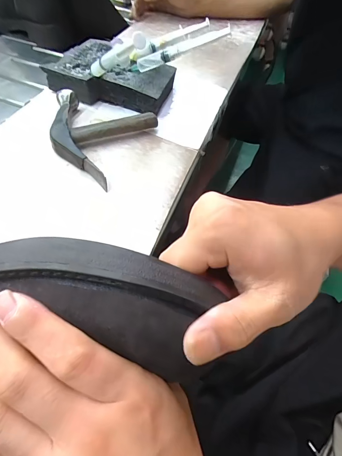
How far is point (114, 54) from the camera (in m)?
0.334
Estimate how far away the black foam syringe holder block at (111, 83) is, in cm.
42.6
